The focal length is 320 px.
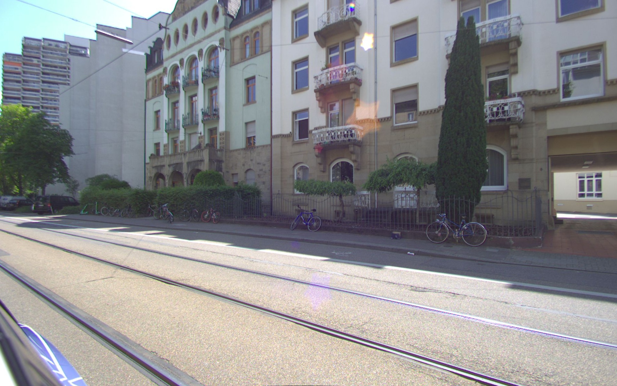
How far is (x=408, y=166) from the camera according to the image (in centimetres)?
1220

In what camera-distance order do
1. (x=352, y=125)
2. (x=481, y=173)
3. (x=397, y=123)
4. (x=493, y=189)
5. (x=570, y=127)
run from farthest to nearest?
(x=397, y=123) → (x=352, y=125) → (x=493, y=189) → (x=570, y=127) → (x=481, y=173)

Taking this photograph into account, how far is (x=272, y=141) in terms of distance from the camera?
23.5 meters

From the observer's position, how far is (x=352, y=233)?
12389 mm

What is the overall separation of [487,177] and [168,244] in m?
10.7

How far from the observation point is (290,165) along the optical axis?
22.6m

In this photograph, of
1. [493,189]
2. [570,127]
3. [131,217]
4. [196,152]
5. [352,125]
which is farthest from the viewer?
[196,152]

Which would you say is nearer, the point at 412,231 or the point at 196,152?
the point at 412,231

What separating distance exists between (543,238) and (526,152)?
595 centimetres

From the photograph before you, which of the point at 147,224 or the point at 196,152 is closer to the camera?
the point at 147,224

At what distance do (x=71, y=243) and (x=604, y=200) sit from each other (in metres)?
39.5

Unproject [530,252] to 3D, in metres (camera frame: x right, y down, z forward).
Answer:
(6.04, 1.58, 8.52)

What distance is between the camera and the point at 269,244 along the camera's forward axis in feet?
34.2

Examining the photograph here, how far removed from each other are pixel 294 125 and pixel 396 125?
24.9ft

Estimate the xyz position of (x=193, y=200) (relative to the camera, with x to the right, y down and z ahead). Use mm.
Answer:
(-6558, 526, 19118)

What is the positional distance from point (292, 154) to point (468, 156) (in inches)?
536

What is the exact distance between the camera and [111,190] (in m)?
27.9

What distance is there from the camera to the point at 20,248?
31.3 feet

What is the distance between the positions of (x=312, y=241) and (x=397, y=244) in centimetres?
279

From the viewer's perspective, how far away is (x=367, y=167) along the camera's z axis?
1843 centimetres

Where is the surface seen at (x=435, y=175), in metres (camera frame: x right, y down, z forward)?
(4.86, -0.59, 11.82)

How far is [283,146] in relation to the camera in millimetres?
22938

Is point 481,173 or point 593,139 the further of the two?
point 593,139
